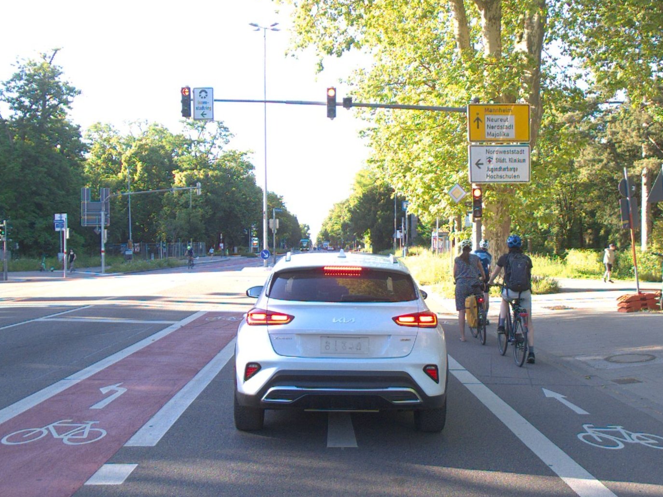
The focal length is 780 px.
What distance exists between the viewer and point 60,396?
27.0 feet

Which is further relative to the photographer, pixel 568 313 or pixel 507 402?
pixel 568 313

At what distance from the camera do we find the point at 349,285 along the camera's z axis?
6.24 metres

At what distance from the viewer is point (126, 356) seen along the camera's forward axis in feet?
37.0

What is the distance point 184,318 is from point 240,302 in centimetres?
488

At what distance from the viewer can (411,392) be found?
6083 mm

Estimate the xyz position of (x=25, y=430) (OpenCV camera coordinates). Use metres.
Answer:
(-2.59, 1.47, 6.71)

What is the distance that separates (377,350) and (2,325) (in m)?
11.7

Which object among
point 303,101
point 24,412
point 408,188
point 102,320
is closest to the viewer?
point 24,412

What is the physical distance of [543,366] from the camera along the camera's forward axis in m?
10.5

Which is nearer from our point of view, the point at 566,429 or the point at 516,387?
the point at 566,429

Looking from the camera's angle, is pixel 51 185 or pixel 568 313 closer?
pixel 568 313

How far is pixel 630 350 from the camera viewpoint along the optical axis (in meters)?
11.5

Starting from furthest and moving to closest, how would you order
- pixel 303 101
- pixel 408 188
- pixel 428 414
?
1. pixel 408 188
2. pixel 303 101
3. pixel 428 414

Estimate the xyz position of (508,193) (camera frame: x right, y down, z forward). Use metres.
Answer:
(5.83, -1.74, 25.60)

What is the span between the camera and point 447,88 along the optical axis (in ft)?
83.9

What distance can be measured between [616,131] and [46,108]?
169ft

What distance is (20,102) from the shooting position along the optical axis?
62516 mm

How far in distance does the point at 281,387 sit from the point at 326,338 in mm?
509

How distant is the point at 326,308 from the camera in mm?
6125

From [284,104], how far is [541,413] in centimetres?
1656

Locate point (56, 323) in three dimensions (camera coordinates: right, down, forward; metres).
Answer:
(-5.52, 1.43, 15.92)

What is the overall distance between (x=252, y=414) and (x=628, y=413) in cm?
382
